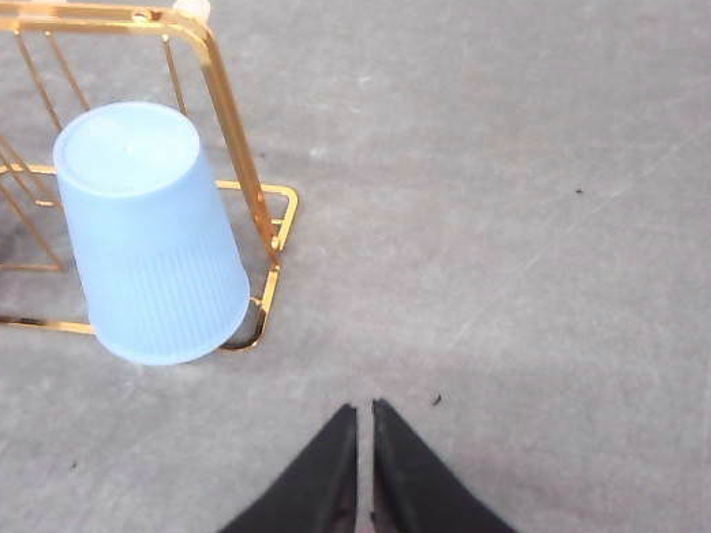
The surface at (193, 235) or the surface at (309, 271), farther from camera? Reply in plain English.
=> That's the surface at (309, 271).
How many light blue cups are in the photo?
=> Just one
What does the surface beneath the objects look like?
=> It is a plain grey surface with a few small dark specks and faint scratches.
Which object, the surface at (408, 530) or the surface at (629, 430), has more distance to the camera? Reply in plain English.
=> The surface at (629, 430) is further away.
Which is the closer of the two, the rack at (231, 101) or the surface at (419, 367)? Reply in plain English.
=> The rack at (231, 101), by the look of it.
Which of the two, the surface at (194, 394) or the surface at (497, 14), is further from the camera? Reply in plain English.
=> The surface at (497, 14) is farther.
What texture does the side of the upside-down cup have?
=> Fine vertical ridges
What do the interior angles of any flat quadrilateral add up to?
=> They add up to 360 degrees.
